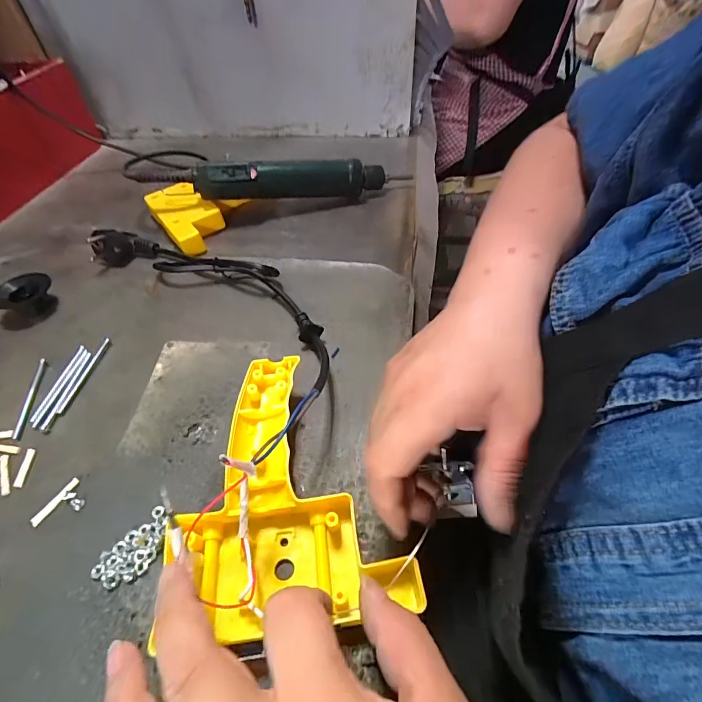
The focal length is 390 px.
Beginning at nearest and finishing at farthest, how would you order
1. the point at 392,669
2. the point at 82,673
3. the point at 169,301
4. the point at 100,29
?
the point at 392,669 < the point at 82,673 < the point at 169,301 < the point at 100,29

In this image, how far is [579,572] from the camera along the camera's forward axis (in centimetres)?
15.9

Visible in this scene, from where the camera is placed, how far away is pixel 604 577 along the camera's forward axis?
15.1cm

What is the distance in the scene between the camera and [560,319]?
0.682ft

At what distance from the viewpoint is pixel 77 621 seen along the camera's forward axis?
202 millimetres

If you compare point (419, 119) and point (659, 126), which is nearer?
point (659, 126)

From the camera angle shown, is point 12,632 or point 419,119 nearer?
point 12,632

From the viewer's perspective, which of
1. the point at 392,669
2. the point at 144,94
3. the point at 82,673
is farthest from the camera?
the point at 144,94

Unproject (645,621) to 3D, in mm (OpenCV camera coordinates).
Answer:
(104, 96, 139)

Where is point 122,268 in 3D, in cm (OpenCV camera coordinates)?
(-24.0, -8.7, 41.3)

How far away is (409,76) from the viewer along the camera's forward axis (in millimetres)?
612

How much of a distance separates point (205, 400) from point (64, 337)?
170mm

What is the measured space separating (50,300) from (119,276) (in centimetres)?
6.3

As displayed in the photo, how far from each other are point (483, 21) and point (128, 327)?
4.023ft

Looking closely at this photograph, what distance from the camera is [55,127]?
0.539 m

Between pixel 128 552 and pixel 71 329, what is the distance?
0.753ft

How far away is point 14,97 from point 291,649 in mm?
686

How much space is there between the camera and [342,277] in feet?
1.222

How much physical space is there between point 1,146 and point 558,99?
48.77 inches

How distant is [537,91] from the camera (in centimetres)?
106.3

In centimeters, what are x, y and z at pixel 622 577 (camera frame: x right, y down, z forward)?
(10.2, 8.5, 14.8)

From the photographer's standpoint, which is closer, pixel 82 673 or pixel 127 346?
pixel 82 673

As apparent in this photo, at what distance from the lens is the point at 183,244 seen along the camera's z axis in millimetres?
406
